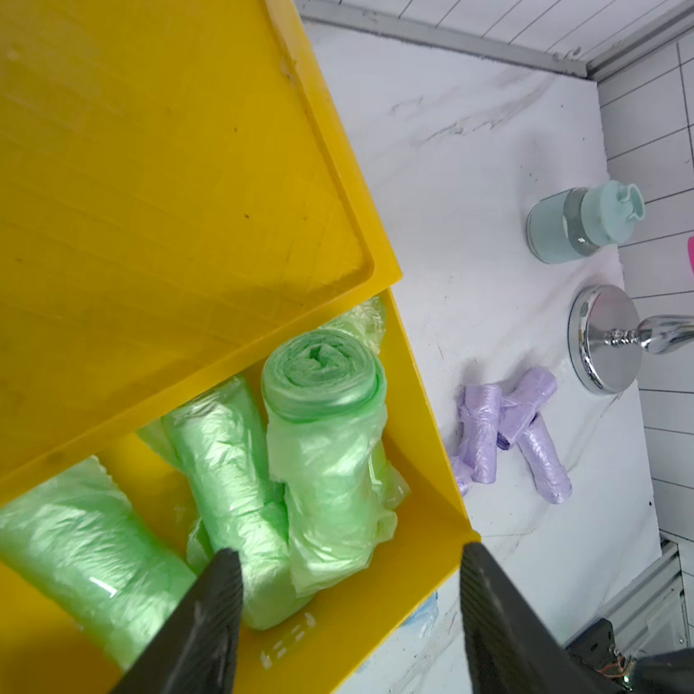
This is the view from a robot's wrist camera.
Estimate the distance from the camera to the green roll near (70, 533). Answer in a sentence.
The camera sees the green roll near (70, 533) at a depth of 137 millimetres.
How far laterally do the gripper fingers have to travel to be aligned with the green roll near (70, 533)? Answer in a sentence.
I need to move sideways to line up with the green roll near (70, 533), and the move is 90 millimetres left.
